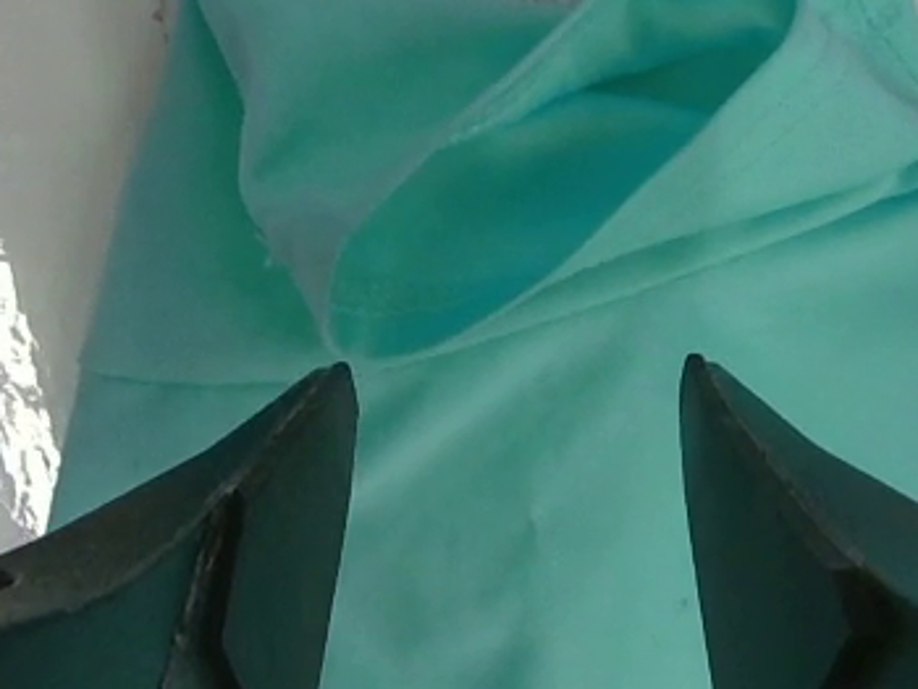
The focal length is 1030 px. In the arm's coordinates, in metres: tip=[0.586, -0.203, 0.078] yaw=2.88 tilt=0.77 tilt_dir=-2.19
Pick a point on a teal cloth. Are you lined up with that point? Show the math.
Teal cloth: pixel (504, 205)
Going straight down, the gripper lands at: (451, 329)
Offset right in the image ≈ 0.013 m
Offset up in the image ≈ 0.021 m
Image right, in the arm's axes = (cos(yaw), sin(yaw)) = (cos(2.88), sin(2.88)) = (-0.966, 0.259)
Image up, in the arm's axes = (-sin(yaw), cos(yaw)) = (-0.259, -0.966)
Move = offset right × image right + offset up × image up = 0.013 × (-0.966, 0.259) + 0.021 × (-0.259, -0.966) = (-0.018, -0.017) m
Target = tip + move = (0.586, -0.203) + (-0.018, -0.017) = (0.568, -0.220) m
Distance to move = √((-0.018)² + (-0.017)²) = 0.025 m
Lined up (within 0.02 m)? 0.025 ≥ 0.02, so no
